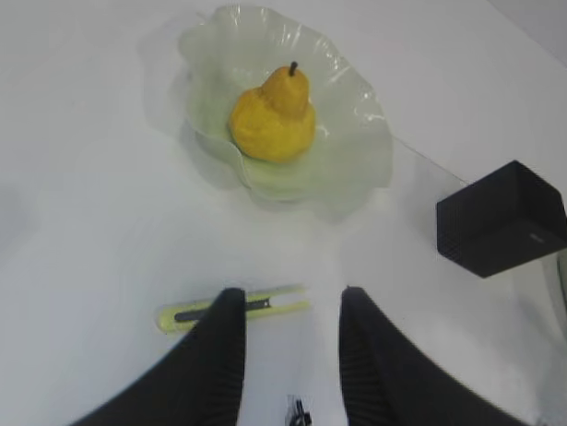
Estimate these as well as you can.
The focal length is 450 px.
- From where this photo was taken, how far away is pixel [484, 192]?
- 469 mm
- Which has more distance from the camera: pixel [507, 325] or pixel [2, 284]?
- Pixel [507, 325]
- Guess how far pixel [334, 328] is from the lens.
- 374 mm
